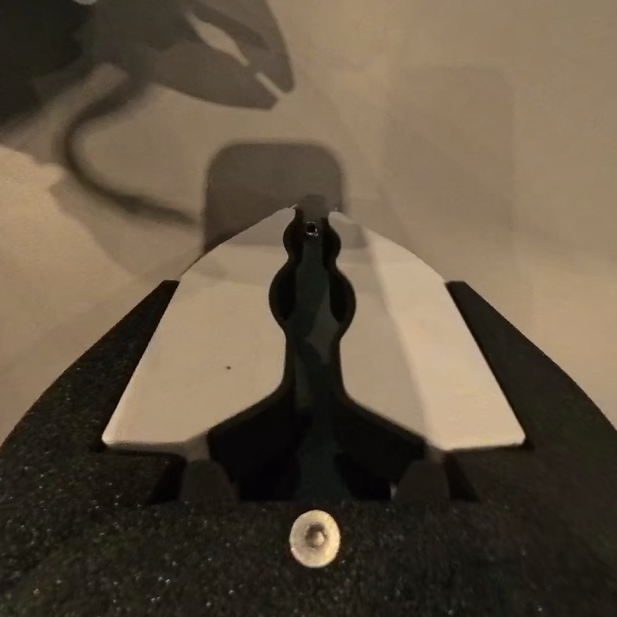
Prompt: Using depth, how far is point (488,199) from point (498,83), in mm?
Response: ~53 mm

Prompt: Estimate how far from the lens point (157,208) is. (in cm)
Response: About 13.9 cm from the camera.

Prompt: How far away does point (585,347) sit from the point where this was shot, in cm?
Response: It's about 15.1 cm away.

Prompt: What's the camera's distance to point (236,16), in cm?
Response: I'd estimate 15.1 cm.

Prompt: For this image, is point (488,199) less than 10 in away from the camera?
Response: yes

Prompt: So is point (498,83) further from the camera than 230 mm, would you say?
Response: no

